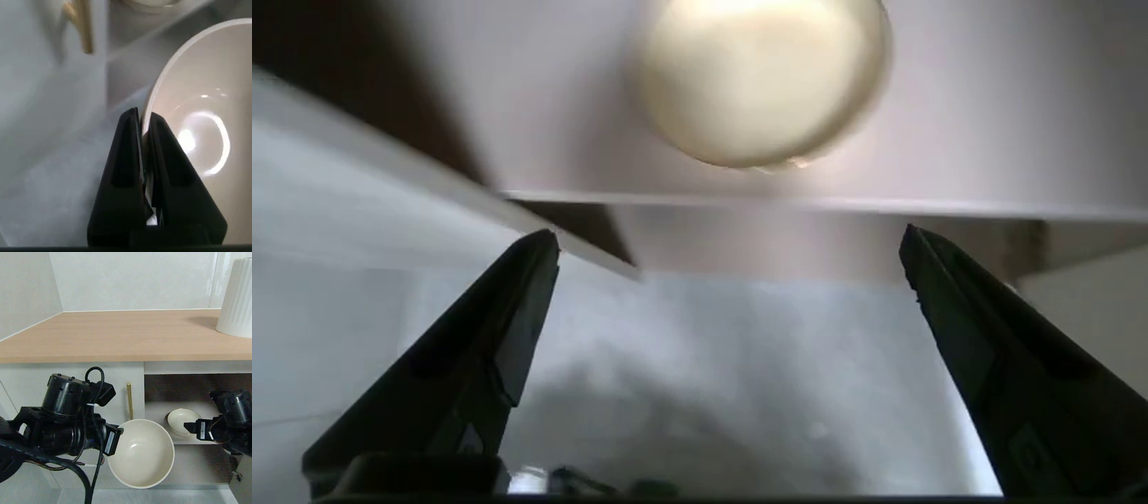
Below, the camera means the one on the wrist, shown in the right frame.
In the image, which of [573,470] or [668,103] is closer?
[668,103]

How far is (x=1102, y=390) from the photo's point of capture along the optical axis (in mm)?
71

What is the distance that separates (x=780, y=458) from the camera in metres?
0.589

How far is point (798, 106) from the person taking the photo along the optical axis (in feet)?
0.898

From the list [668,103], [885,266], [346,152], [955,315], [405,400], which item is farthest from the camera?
[885,266]

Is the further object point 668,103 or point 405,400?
point 668,103

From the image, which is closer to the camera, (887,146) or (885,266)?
(887,146)

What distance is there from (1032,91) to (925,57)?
60mm

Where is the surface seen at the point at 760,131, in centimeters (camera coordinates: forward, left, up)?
(27.8, -3.8, 7.3)

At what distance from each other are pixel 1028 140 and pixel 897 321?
354 millimetres

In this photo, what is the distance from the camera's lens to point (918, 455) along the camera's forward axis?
555 mm

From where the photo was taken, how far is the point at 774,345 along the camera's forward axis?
0.598m

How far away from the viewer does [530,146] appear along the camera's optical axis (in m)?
0.324

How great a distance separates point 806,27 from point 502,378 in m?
0.270

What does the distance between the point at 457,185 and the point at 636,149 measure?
11.1cm

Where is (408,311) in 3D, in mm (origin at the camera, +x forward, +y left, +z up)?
(765, 487, -101)

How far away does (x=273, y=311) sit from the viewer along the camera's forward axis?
22.67 inches

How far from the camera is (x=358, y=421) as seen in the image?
65 mm

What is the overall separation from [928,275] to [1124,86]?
23.5 centimetres

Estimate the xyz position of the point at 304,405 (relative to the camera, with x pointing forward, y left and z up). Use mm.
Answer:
(622, 541, -212)

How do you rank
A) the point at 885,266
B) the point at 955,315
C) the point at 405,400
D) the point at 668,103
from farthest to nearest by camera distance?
1. the point at 885,266
2. the point at 668,103
3. the point at 955,315
4. the point at 405,400

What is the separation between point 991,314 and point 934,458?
0.570 metres

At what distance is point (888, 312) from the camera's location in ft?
1.863
